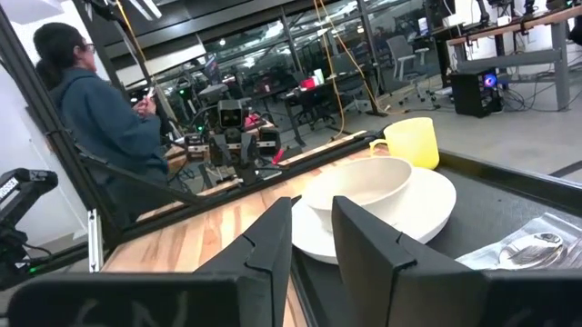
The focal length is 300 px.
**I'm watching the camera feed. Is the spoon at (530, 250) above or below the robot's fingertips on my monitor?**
below

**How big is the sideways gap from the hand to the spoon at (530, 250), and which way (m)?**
right by 0.240

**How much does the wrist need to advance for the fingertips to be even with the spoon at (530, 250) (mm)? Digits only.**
157

